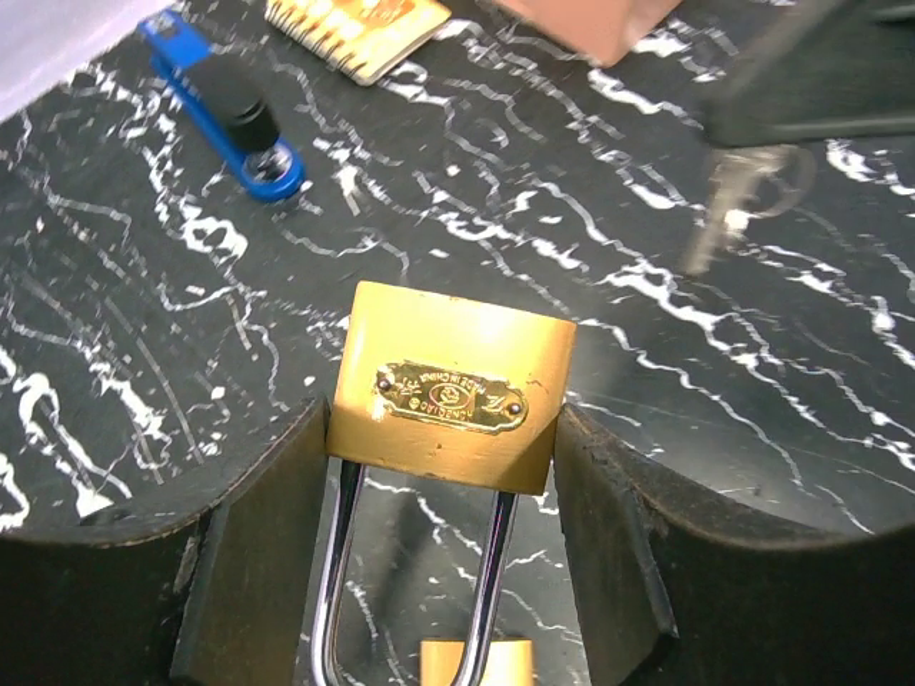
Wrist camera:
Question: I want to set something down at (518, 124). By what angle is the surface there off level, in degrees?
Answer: 0 degrees

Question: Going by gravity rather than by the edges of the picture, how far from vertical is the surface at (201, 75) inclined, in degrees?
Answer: 81 degrees

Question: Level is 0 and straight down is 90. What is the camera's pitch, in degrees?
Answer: 68 degrees

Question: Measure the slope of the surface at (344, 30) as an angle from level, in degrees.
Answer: 1 degree

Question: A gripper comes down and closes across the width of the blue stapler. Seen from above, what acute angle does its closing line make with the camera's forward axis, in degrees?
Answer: 49 degrees

